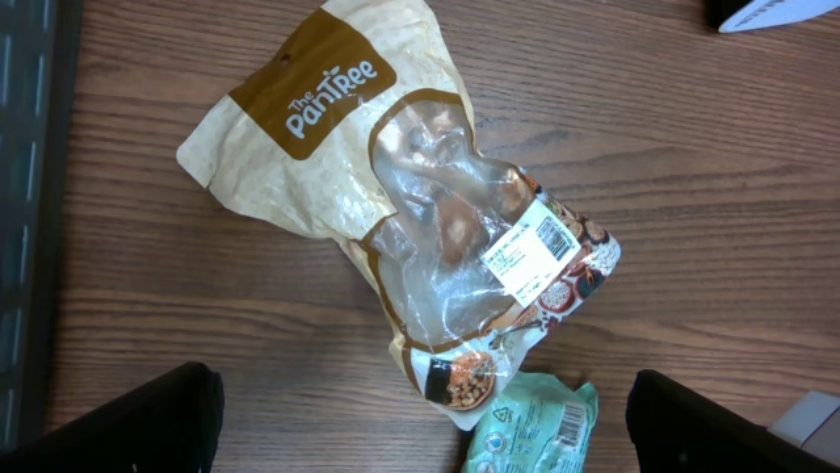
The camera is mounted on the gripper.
How would the fingertips need to move, in cm along the camera axes x right, y down, z forward, to reach the white barcode label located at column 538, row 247? Give x, y, z.
Answer:
(6.5, -2.8, 13.7)
